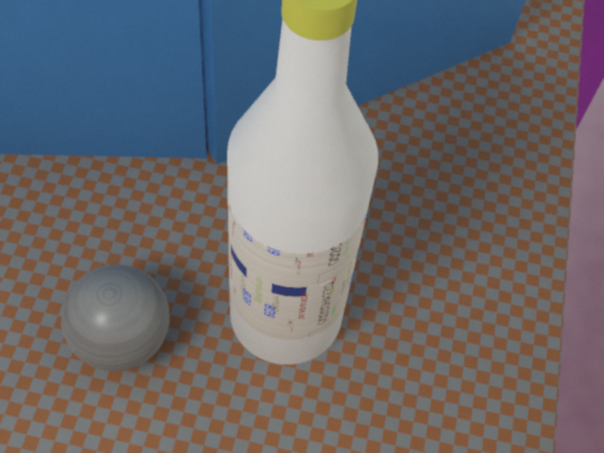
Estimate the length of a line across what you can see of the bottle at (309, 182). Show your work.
Real span ≈ 7.2 cm
Edge pixels: (228, 182), (373, 182)
Apparent span = 373 − 228 = 145 px
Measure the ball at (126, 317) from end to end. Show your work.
Real span ≈ 6.5 cm
Edge pixels: (61, 317), (169, 317)
Apparent span = 169 − 61 = 108 px
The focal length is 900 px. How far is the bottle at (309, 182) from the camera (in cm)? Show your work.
Depth = focal length × real span / apparent span = 900 × 7.2 / 145 = 44.7 cm
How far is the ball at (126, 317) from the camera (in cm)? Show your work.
Depth = focal length × real span / apparent span = 900 × 6.5 / 108 = 54.2 cm
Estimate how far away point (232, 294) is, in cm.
56.2
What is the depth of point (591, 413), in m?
1.060
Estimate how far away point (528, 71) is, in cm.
73.9
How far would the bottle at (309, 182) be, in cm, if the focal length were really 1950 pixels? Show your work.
Depth = focal length × real span / apparent span = 1950 × 7.2 / 145 = 96.8 cm
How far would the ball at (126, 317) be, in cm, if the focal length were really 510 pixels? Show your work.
Depth = focal length × real span / apparent span = 510 × 6.5 / 108 = 30.7 cm
